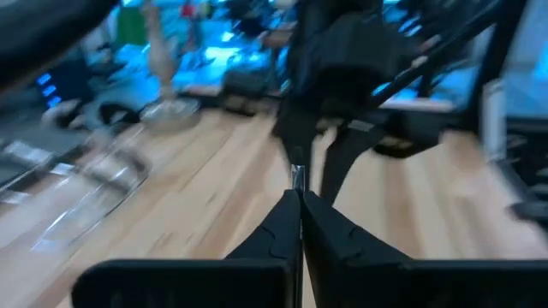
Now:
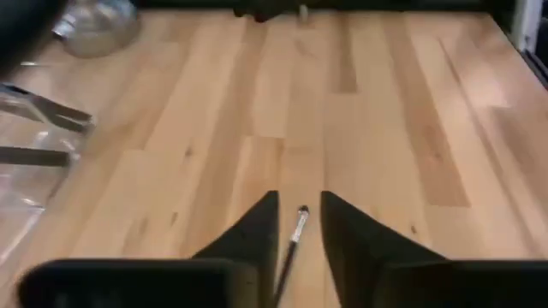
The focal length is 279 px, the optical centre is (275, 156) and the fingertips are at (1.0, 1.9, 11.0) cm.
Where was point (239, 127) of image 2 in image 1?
[252, 187]
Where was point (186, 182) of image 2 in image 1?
[204, 217]
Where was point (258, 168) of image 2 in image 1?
[260, 214]
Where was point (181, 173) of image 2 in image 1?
[202, 211]
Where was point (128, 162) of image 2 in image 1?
[167, 199]
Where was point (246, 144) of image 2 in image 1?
[255, 197]
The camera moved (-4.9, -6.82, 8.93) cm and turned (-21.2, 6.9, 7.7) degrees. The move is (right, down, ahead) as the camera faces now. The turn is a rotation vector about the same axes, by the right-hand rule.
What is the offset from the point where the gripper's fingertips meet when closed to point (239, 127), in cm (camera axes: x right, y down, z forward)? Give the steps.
Same point in image 1: (252, 187)
Lens distortion: small
With the camera's turn undone = (252, 187) rotated by (21.2, -6.9, -7.7) degrees = (214, 87)
Disparity in y = 87 - 127 = -40 px
Pixels from centre = 87 - 156 = -69 px
Depth = (focal length * move down - pixels from centre * move ahead) / disparity = (279 * (-6.82) - (-69) * 8.93) / (-40) = (-1902.78 - (-616.17)) / (-40) = -1286.61 / (-40) = 32.2 cm
Right of the camera = (x - centre x) * depth / focal length = (239 - 275) * 32.2 / 279 = -4.2 cm
Down from the camera = (y - centre y) * depth / focal length = (127 - 156) * 32.2 / 279 = -3.3 cm
Offset = (right, down, depth) - fingertips = (-4.2, -3.3, 32.2) - (1.0, 1.9, 11.0) = (-5.2, -5.2, 21.2) cm
Would the fingertips close on that exact spot? no
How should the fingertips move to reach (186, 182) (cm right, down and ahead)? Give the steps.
Same point in image 1: (204, 217)
Lens distortion: small
With the camera's turn undone = (204, 217) rotated by (21.2, -6.9, -7.7) degrees = (170, 124)
Disparity in y = 124 - 182 = -58 px
Pixels from centre = 124 - 156 = -32 px
Depth = (focal length * move down - pixels from centre * move ahead) / disparity = (279 * (-6.82) - (-32) * 8.93) / (-58) = (-1902.78 - (-285.76)) / (-58) = -1617.02 / (-58) = 27.9 cm
Right of the camera = (x - centre x) * depth / focal length = (186 - 275) * 27.9 / 279 = -8.9 cm
Down from the camera = (y - centre y) * depth / focal length = (182 - 156) * 27.9 / 279 = 2.6 cm
Offset = (right, down, depth) - fingertips = (-8.9, 2.6, 27.9) - (1.0, 1.9, 11.0) = (-9.9, 0.7, 16.9) cm
Would the fingertips close on that exact spot? no
